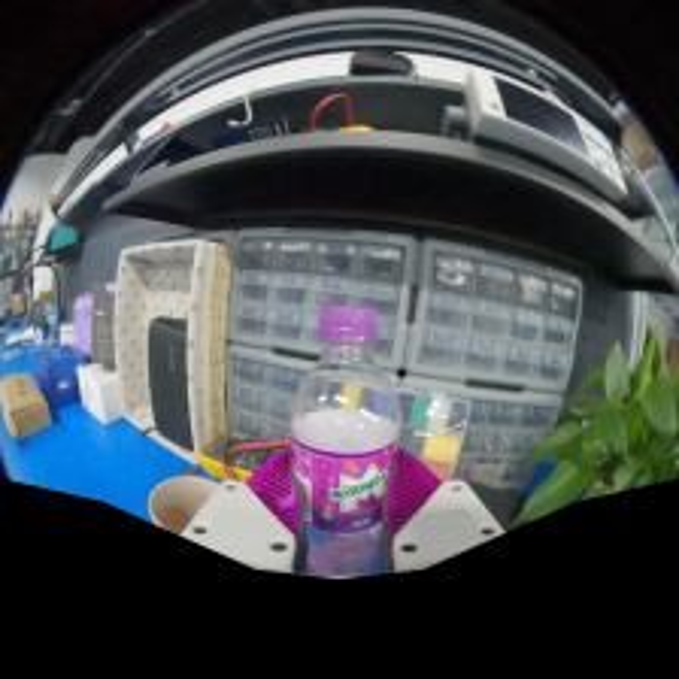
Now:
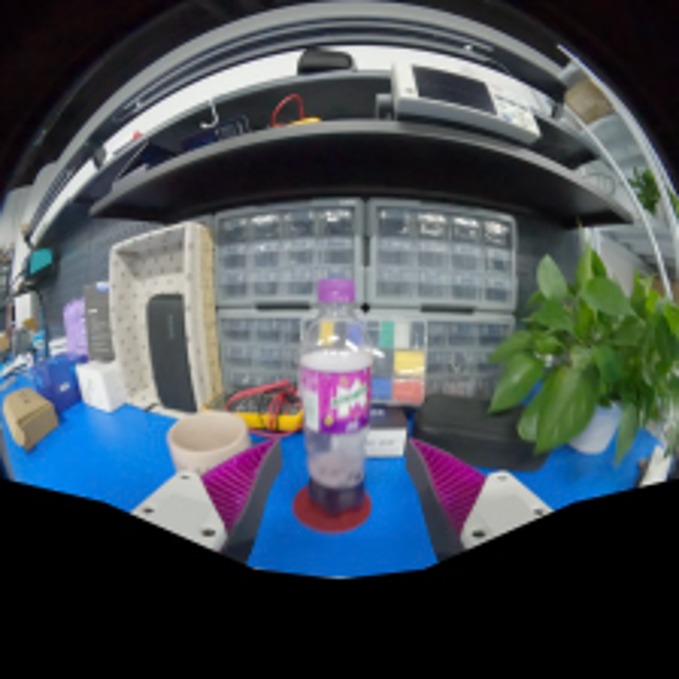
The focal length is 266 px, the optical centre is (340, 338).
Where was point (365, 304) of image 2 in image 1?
[402, 369]
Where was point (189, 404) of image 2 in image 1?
[186, 443]
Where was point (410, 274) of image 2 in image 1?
[461, 340]
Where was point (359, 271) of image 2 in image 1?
[401, 328]
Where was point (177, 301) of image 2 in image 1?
[180, 332]
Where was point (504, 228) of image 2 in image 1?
[571, 294]
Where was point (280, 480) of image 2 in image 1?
hidden
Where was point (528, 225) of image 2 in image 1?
[585, 284]
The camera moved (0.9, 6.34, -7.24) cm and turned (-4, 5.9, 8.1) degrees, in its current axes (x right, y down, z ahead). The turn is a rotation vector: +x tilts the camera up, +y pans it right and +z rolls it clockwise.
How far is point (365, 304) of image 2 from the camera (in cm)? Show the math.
Match in image 1: (402, 369)
Lens distortion: small
Corrected for the turn = (402, 369) rotated by (4, -5.9, -8.1) degrees = (376, 343)
Disparity in y = 343 - 304 = 39 px
Pixels from centre = 343 - 338 = 5 px
Depth = (focal length * move down - pixels from centre * move ahead) / disparity = (266 * 6.34 - 5 * (-7.24)) / 39 = (1686.44 - (-36.2)) / 39 = 1722.64 / 39 = 44.2 cm
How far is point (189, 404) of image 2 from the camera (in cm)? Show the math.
Match in image 1: (186, 443)
Lens distortion: too large to triangulate
Depth: about 41.8 cm
